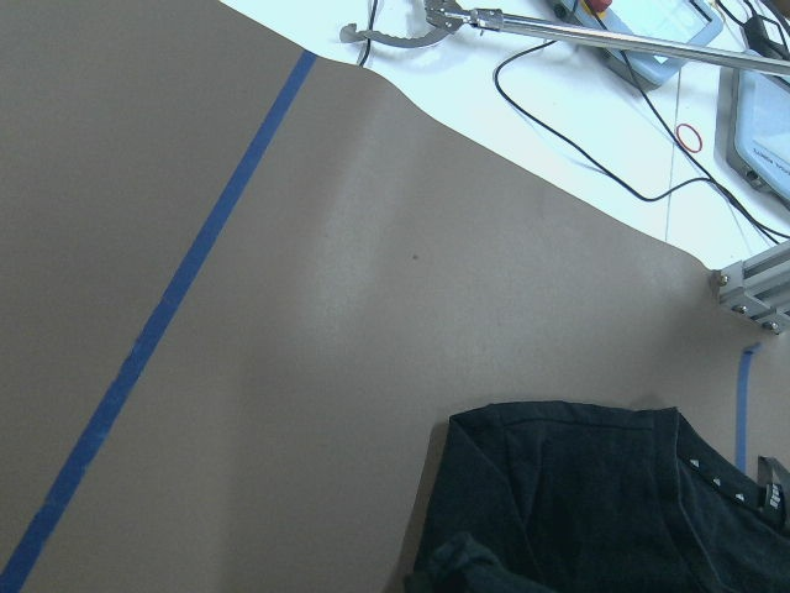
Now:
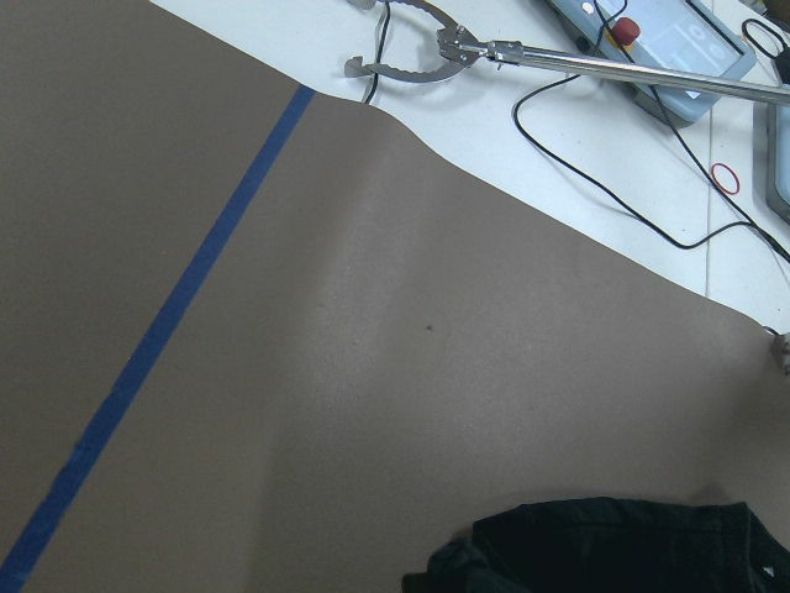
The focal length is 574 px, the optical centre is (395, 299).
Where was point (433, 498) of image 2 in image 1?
[418, 390]
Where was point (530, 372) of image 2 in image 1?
[499, 295]
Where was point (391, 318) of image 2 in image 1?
[384, 248]
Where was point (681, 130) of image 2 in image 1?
[650, 92]
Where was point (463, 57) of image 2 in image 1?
[448, 24]
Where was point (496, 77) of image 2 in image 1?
[479, 42]
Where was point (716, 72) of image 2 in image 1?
[684, 38]
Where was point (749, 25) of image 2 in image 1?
out of view
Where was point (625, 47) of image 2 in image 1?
[598, 14]
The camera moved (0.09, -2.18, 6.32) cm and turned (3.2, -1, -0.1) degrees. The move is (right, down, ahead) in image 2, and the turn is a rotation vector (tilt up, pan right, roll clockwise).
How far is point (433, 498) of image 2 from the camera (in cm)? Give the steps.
In image 1: (418, 390)
Lens distortion: small
With the camera's turn undone = (418, 390) rotated by (-3.2, 1, 0.1) degrees = (428, 423)
Parallax in y = 423 − 498 = -75 px
Pixels from centre = 423 − 299 = 124 px
Depth = (focal length × move down − pixels from centre × move ahead) ÷ parallax = (574 × (-2.18) − 124 × 6.32) ÷ (-75) = (-1251.32 − 783.68) ÷ (-75) = -2035 ÷ (-75) = 27.1 cm
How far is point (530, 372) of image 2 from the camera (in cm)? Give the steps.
In image 1: (499, 295)
Lens distortion: small
With the camera's turn undone = (499, 295) rotated by (-3.2, 1, 0.1) degrees = (509, 327)
Parallax in y = 327 − 372 = -45 px
Pixels from centre = 327 − 299 = 28 px
Depth = (focal length × move down − pixels from centre × move ahead) ÷ parallax = (574 × (-2.18) − 28 × 6.32) ÷ (-45) = (-1251.32 − 176.96) ÷ (-45) = -1428.28 ÷ (-45) = 31.7 cm
